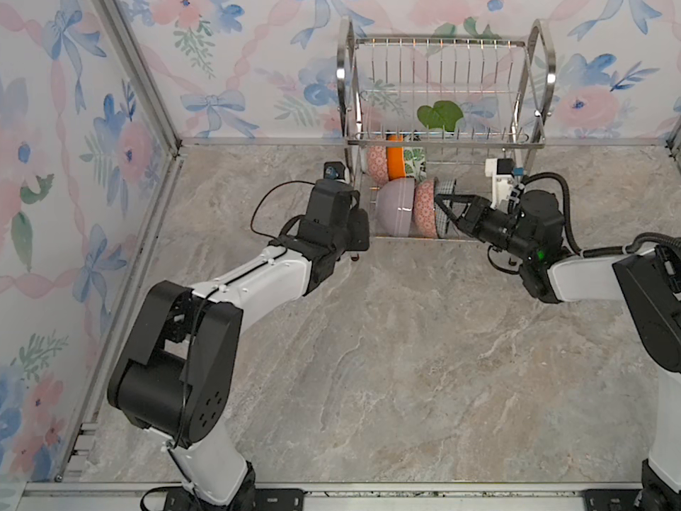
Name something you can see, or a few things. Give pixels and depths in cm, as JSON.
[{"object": "lilac bowl", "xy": [396, 201], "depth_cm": 94.2}, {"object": "green leaf pattern bowl", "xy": [416, 160], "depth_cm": 111.7}]
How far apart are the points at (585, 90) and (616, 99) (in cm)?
8.1
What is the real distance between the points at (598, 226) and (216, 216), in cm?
79.1
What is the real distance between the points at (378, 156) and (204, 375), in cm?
61.0
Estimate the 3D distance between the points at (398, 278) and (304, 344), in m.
0.210
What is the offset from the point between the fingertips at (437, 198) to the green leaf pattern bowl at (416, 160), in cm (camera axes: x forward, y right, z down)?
17.6, -2.9, -7.9
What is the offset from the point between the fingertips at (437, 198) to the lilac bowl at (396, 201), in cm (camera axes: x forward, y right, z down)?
0.1, -7.3, 0.6
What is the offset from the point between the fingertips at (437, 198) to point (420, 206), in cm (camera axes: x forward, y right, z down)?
0.3, -2.9, 1.5
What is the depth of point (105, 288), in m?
1.003
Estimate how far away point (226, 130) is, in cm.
124.5
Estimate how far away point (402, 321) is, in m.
0.950
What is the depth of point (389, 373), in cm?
89.2
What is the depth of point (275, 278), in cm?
60.0
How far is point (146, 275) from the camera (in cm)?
102.8
